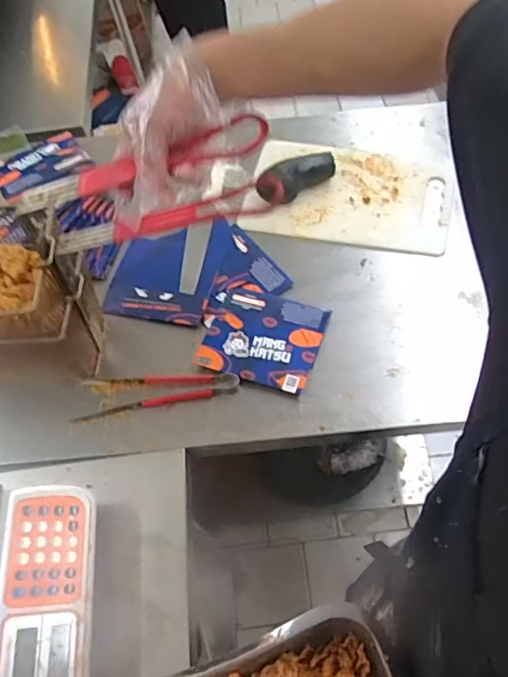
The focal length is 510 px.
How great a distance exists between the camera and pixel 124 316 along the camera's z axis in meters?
0.813

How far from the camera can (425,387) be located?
0.725 metres

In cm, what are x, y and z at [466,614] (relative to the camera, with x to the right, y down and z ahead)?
(14.0, 18.1, 31.0)

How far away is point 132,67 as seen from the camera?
86.45 inches

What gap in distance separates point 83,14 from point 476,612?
2073 millimetres

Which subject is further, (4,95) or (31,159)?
(4,95)

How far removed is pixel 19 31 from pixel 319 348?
1.612m

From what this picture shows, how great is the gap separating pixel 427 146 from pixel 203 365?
2.009ft

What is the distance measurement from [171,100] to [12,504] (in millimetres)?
464

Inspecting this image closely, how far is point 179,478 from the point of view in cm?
68.6

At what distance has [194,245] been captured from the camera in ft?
2.786

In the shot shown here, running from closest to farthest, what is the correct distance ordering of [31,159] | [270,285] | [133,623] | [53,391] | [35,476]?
[133,623] < [35,476] < [53,391] < [270,285] < [31,159]

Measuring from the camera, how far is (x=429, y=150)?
989 mm

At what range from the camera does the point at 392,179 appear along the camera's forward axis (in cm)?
94.0

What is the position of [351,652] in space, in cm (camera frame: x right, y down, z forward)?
(7.7, 24.7, 37.4)

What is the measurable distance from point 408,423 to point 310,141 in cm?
60.3

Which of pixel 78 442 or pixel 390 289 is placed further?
pixel 390 289

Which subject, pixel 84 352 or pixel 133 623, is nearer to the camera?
pixel 133 623

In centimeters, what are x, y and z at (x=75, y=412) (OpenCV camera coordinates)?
(-25.8, 11.0, 75.2)

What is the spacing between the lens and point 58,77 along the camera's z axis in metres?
1.889

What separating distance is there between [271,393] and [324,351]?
0.105 metres

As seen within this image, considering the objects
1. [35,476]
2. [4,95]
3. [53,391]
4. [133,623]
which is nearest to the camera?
[133,623]

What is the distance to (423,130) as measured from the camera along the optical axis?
3.163ft
